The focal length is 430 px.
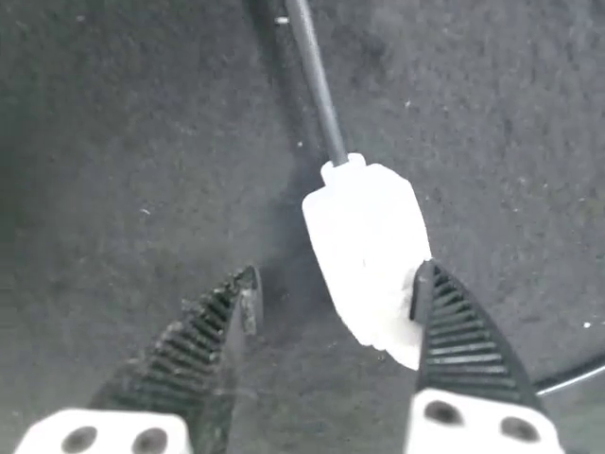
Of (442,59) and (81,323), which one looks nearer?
(442,59)

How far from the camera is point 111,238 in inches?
5.40

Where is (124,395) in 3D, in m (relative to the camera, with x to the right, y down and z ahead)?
(-0.033, 0.033, 0.081)

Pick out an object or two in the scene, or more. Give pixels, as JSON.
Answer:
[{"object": "white cable-end fitting", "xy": [364, 236]}]

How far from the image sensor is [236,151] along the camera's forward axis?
12.7 cm

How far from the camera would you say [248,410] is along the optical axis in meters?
0.174

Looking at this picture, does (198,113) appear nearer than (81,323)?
Yes

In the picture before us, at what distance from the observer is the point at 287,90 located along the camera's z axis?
11.9 centimetres

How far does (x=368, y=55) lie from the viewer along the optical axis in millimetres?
116

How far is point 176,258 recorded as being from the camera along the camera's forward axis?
14.2cm

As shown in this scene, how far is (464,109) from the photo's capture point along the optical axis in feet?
0.406

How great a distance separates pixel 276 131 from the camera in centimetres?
12.4

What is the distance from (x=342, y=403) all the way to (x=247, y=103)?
0.125 meters

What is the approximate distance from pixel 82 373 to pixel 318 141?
0.122 meters

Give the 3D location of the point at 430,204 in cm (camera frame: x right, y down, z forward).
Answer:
(4.3, -0.5, 13.7)

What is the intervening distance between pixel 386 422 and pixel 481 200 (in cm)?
10.4

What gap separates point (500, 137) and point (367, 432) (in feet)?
0.432

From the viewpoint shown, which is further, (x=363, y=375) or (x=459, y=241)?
(x=363, y=375)
